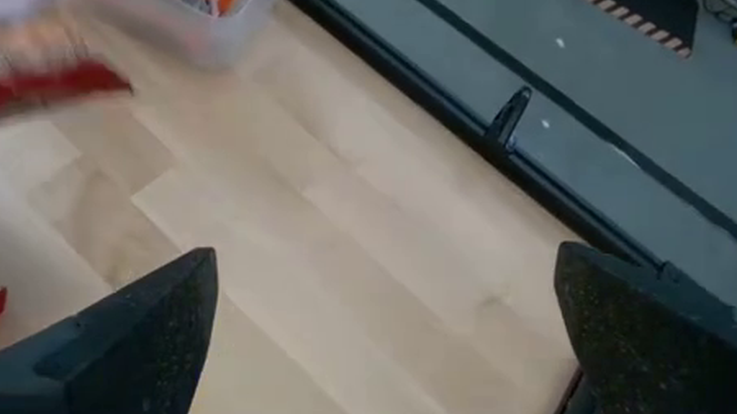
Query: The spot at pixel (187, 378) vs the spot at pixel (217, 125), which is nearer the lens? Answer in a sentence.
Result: That would be the spot at pixel (187, 378).
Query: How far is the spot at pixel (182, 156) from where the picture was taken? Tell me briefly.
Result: Somewhere near 384 millimeters.
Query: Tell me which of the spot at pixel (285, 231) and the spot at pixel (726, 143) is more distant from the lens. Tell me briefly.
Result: Probably the spot at pixel (726, 143).
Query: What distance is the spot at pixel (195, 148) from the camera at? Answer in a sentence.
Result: The camera is 391 millimeters from the spot at pixel (195, 148).
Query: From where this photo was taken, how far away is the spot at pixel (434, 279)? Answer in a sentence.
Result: It's roughly 399 millimeters from the lens.
